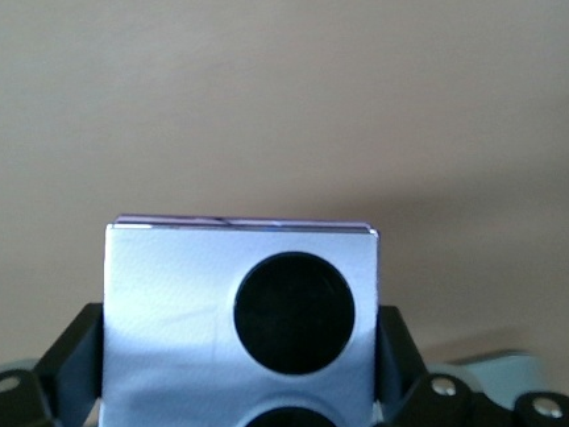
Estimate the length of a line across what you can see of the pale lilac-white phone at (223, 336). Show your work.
True size ≈ 7.3 cm
Endpoints: (103, 333), (374, 341)
Size in pixels = √((374 − 103)² + (341 − 333)²) = 271 px
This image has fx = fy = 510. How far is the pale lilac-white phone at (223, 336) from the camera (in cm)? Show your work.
Distance = focal length × true size / size in pixels = 510 × 7.3 / 271 = 13.7 cm
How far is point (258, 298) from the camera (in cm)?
13.5
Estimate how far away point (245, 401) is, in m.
0.14
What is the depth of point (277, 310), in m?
0.14
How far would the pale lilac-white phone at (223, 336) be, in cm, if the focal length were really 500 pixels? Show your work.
Distance = focal length × true size / size in pixels = 500 × 7.3 / 271 = 13.5 cm
